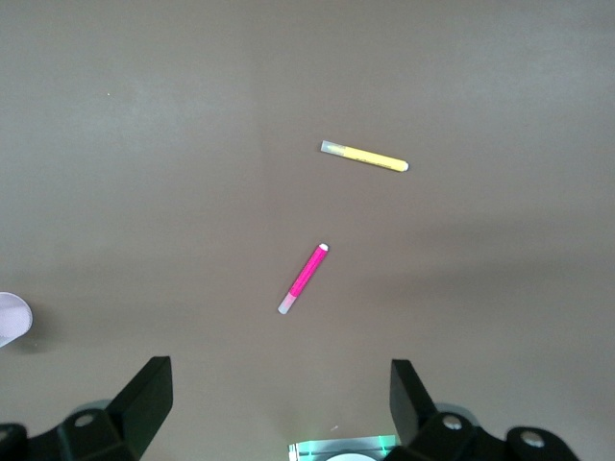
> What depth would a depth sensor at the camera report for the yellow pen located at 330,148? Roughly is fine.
Seen from the camera, the yellow pen located at 330,148 lies at a depth of 56 centimeters.
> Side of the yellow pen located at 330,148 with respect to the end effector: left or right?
In this image, the yellow pen located at 330,148 sits on the gripper's right.
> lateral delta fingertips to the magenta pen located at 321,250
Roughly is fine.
The left/right gap between the gripper fingers and the magenta pen located at 321,250 measures 3 centimeters right.
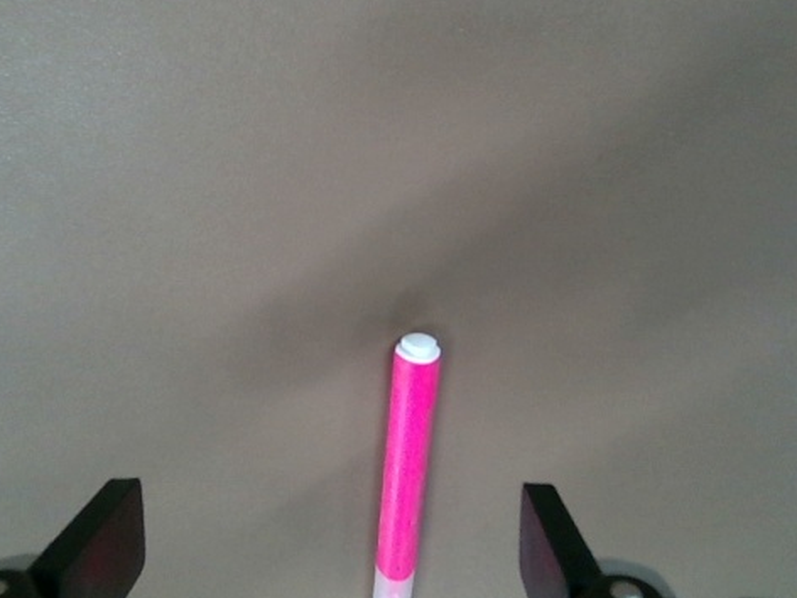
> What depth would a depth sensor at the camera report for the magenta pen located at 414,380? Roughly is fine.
Seen from the camera, the magenta pen located at 414,380 lies at a depth of 23 centimeters.
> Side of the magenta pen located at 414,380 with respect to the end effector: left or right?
In this image, the magenta pen located at 414,380 sits on the gripper's right.
